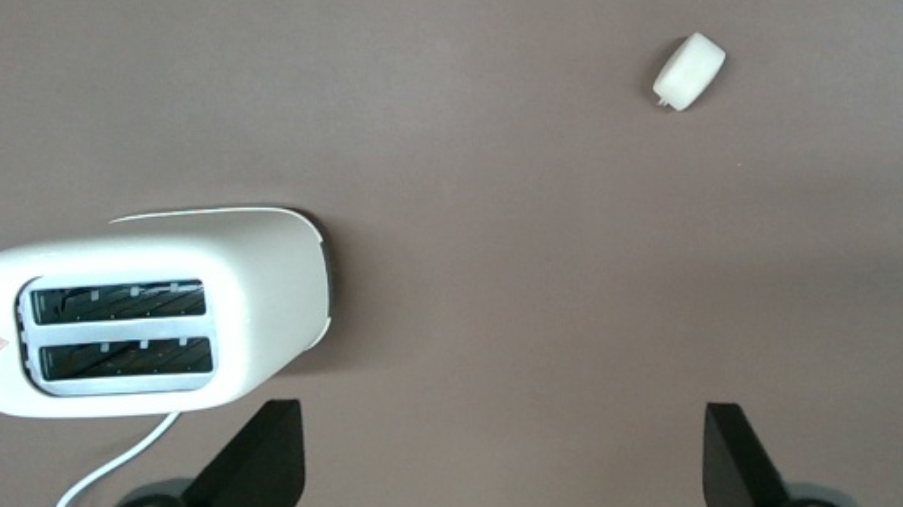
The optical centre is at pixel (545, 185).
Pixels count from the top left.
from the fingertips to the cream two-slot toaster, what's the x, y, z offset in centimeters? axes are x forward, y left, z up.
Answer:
(33.8, 28.6, -4.4)
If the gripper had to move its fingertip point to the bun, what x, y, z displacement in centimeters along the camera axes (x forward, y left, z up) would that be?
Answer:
(40.0, -12.9, 15.4)
